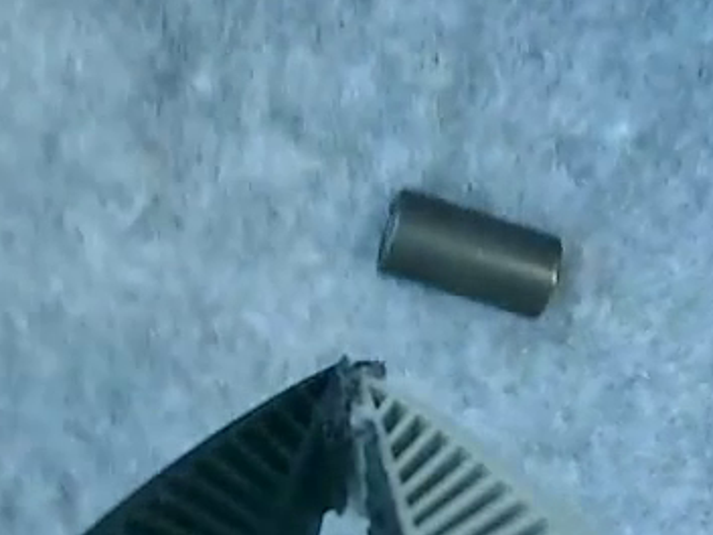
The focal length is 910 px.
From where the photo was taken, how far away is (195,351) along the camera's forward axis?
20.5cm

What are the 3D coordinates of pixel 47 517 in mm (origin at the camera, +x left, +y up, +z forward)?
(76, -62, 231)

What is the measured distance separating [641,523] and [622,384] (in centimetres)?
4.1

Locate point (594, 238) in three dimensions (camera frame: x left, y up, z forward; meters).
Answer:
(-0.049, 0.006, 0.187)

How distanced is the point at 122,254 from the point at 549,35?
99 millimetres

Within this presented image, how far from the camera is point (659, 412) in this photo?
20.5cm

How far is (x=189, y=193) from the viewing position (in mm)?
188

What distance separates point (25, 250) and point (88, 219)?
0.02 m

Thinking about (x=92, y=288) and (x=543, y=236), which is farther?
(x=92, y=288)

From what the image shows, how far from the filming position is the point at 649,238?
187 millimetres

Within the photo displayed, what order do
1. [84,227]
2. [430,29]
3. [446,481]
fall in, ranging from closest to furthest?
[446,481], [430,29], [84,227]

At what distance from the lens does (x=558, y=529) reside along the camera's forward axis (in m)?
0.10

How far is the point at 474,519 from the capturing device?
0.10 meters

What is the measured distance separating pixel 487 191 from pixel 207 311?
66 millimetres

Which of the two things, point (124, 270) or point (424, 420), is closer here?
point (424, 420)

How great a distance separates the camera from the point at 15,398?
0.21 meters

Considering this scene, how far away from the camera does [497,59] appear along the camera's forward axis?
6.77 inches

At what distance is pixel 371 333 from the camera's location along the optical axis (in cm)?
20.1

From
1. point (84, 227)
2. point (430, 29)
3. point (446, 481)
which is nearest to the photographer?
point (446, 481)

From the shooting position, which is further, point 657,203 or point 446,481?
point 657,203

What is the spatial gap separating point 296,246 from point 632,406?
0.08 meters

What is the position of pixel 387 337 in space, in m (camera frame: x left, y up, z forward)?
(-0.007, -0.015, 0.201)

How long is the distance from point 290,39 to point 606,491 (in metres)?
0.13
